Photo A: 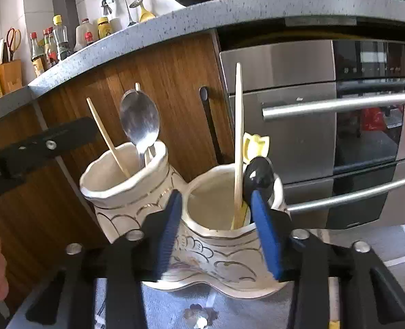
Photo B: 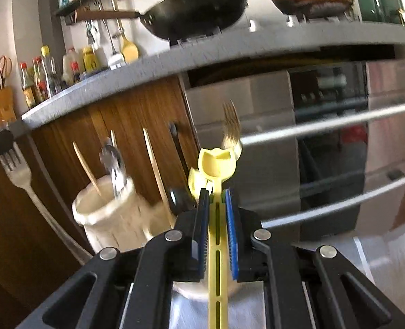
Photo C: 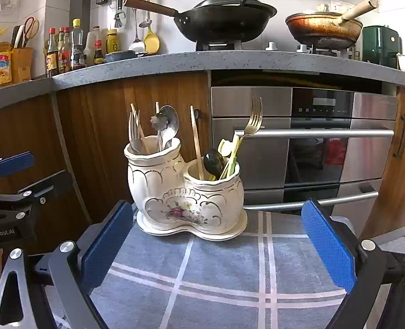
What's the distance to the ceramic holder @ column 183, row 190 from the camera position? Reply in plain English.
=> 28.9 centimeters.
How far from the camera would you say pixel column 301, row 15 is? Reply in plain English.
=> Looks like 53.2 centimeters.
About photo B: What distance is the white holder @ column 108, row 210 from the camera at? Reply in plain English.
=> It's roughly 18.7 centimeters from the lens.
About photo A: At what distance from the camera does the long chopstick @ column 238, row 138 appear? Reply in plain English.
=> The long chopstick @ column 238, row 138 sits about 16.3 centimeters away.
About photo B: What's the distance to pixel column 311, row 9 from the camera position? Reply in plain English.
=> It's 43.1 centimeters away.
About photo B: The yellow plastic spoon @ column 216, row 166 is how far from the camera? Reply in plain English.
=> That's 13.8 centimeters.
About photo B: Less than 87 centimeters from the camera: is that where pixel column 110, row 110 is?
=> Yes
